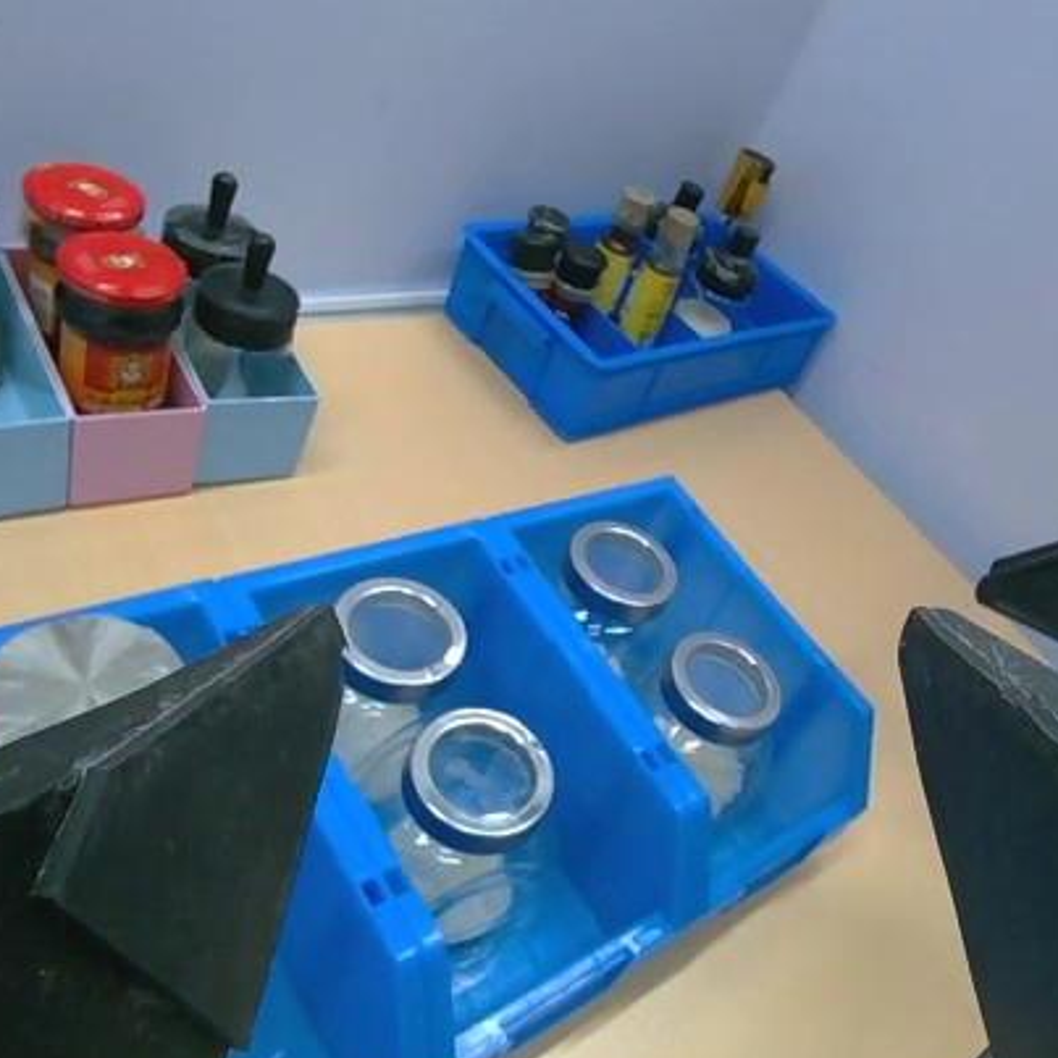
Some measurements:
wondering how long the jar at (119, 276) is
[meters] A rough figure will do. 0.10
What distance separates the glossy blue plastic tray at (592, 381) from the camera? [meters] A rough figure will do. 0.81
